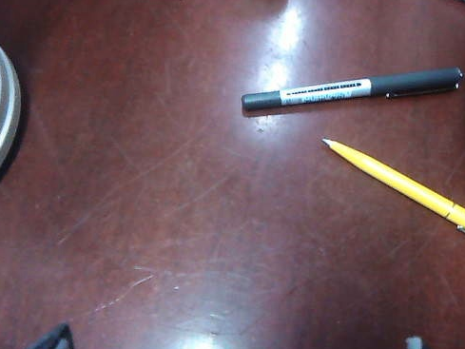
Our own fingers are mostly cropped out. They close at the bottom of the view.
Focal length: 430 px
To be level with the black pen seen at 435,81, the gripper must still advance 0.193 m.
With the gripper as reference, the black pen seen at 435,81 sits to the right.
